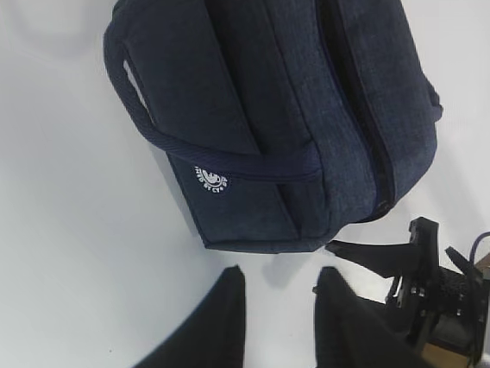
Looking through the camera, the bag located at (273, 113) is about 23.7 centimetres away.
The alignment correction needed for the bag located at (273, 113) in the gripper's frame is 0.3 centimetres to the left and 2.8 centimetres up.
